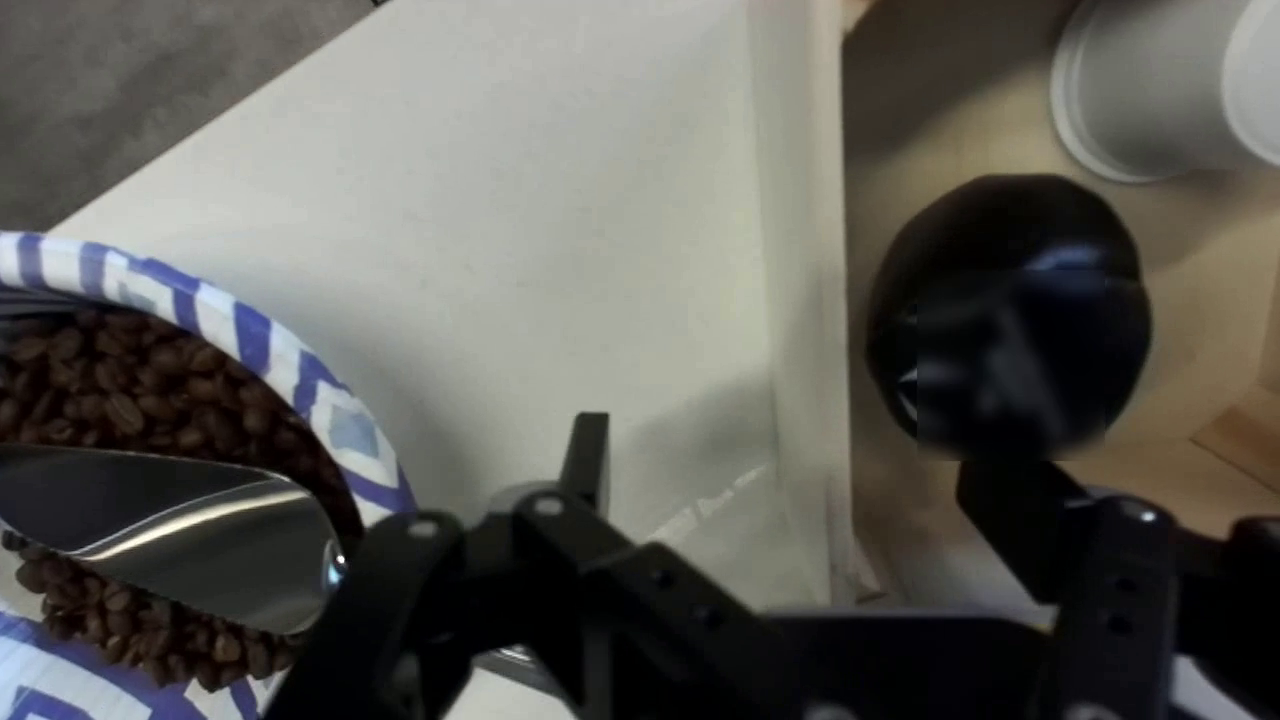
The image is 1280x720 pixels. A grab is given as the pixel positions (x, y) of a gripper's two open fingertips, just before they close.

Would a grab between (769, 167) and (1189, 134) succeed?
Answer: No

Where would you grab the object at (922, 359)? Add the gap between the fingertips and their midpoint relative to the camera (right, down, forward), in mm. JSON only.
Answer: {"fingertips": [[793, 327], [1151, 289]], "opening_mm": 80, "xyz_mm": [74, -12, 167]}

